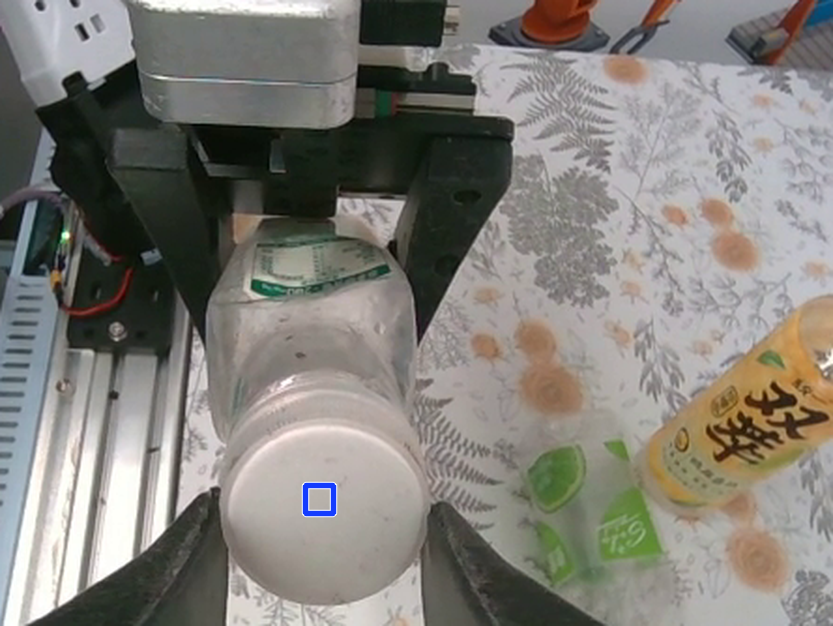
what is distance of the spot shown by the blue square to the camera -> Roughly 0.135 metres
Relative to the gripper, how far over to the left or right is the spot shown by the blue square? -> Left 0.002 metres
